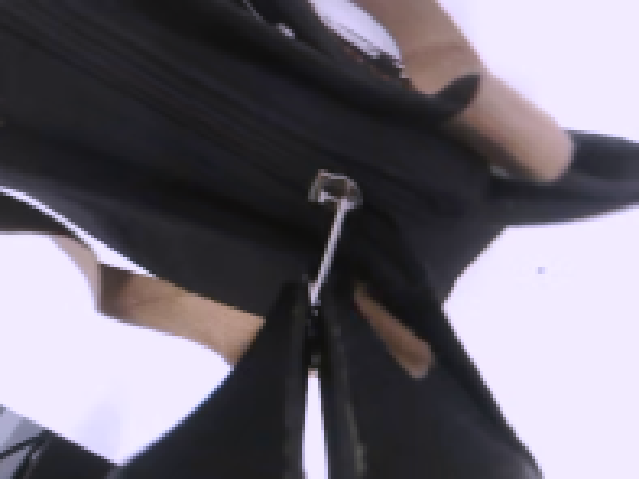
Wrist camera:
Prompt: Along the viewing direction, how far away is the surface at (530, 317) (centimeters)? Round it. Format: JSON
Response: {"answer_cm": 29}

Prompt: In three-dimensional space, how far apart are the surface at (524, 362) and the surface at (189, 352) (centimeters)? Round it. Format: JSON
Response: {"answer_cm": 21}

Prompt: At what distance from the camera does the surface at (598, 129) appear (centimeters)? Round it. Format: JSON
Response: {"answer_cm": 27}

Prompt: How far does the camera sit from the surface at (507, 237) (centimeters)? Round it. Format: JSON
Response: {"answer_cm": 28}

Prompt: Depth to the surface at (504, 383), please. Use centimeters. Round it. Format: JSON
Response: {"answer_cm": 30}

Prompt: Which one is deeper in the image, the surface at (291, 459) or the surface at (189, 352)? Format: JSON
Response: {"answer": "surface at (189, 352)"}

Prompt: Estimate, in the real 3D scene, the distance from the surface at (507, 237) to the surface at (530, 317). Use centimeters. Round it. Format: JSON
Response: {"answer_cm": 5}

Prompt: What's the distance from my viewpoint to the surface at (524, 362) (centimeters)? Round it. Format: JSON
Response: {"answer_cm": 29}

